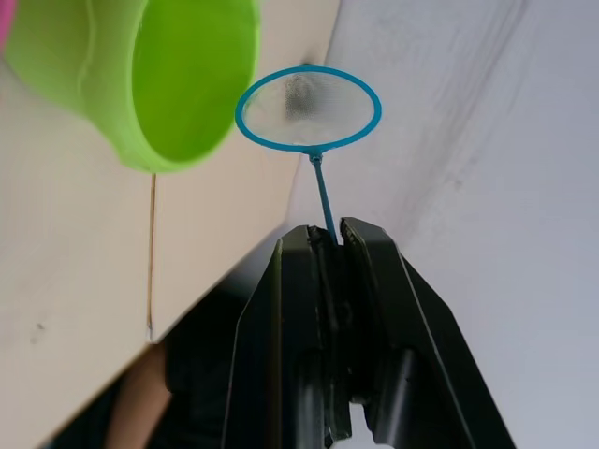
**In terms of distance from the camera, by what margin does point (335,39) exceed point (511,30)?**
90mm.

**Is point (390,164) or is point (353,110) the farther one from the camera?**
Point (390,164).

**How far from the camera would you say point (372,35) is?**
555mm.

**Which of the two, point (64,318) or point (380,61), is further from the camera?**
Point (380,61).

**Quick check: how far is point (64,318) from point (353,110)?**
254mm.

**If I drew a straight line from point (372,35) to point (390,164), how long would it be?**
206mm.

